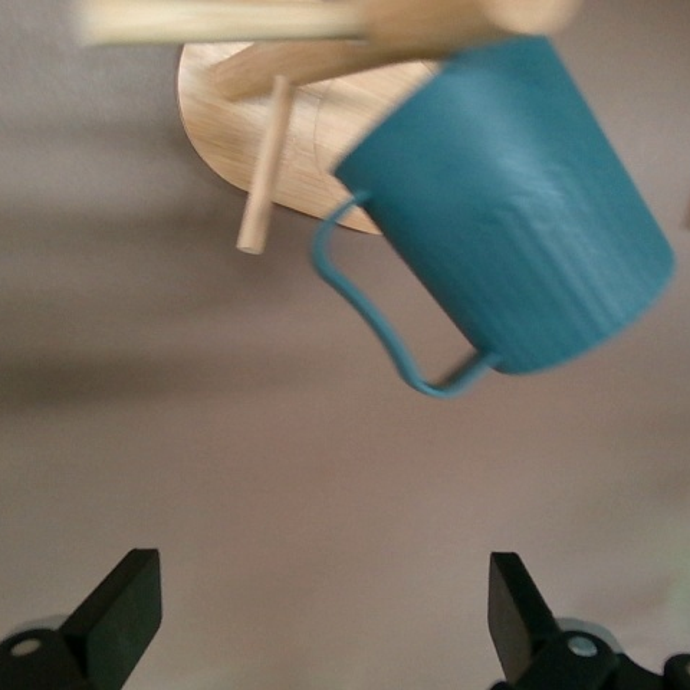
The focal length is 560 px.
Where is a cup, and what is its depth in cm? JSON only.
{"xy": [493, 180], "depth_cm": 16.0}
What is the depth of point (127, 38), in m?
0.13
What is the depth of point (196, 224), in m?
0.37
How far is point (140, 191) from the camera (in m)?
0.35
